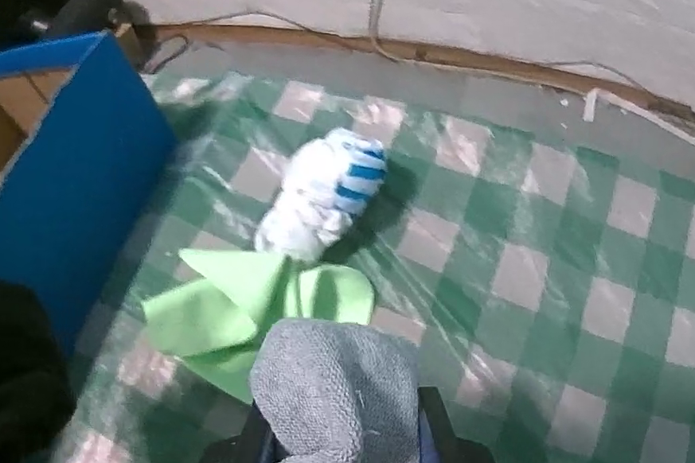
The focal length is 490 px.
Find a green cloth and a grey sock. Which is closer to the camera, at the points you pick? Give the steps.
Green cloth: pixel (215, 321), depth ≈ 24.8 cm
Grey sock: pixel (334, 390), depth ≈ 9.2 cm
Compare the depths: 9.2 < 24.8
Closer to the camera: grey sock
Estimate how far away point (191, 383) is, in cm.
26.4
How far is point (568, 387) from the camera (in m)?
0.25
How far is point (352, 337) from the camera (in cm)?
11.1
